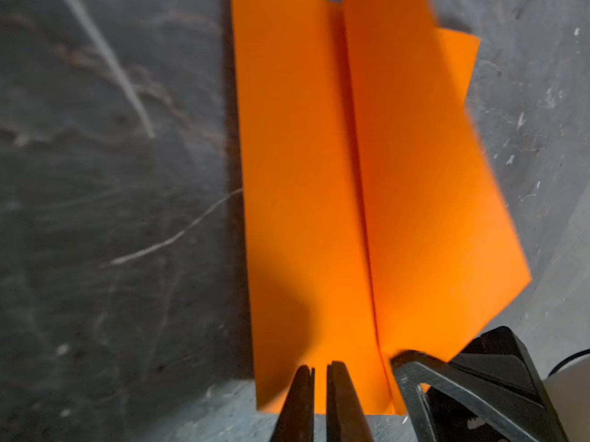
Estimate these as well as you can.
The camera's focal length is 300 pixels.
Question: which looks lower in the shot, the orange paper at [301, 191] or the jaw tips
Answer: In the shot, the jaw tips appear lower than the orange paper at [301, 191].

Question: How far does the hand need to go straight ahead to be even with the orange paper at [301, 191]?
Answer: 0.4 inches in the pointing direction.

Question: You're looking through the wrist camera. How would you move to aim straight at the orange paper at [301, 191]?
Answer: Approximately 0.2 inches left and 2.2 inches up.

